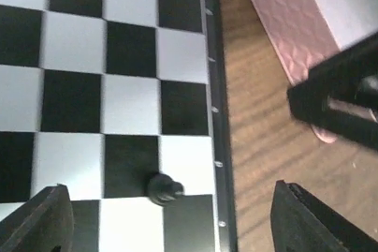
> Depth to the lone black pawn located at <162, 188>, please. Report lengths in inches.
7.3 inches
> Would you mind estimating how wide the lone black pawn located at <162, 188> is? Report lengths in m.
0.016 metres
